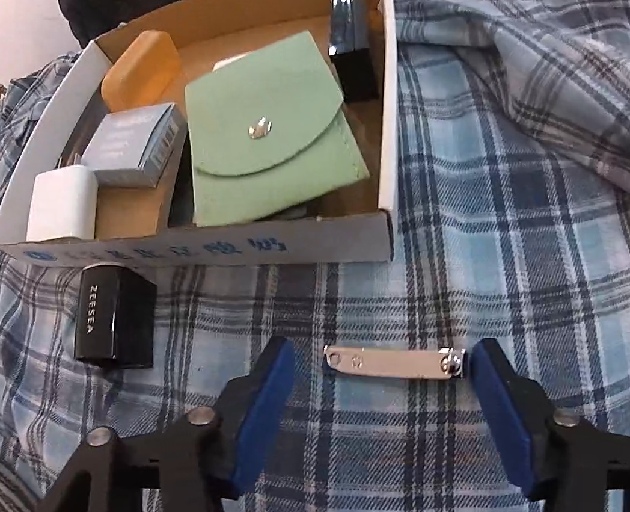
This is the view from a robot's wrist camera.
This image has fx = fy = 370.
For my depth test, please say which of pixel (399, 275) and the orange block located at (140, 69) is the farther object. the orange block located at (140, 69)
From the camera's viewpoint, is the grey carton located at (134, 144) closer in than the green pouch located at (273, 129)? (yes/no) no
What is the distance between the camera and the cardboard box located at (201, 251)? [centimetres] 14.0 centimetres
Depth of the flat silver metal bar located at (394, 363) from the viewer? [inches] 4.8 inches
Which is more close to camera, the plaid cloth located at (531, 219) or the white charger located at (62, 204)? the plaid cloth
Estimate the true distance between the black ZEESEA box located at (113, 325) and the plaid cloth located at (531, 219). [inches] 6.9 inches
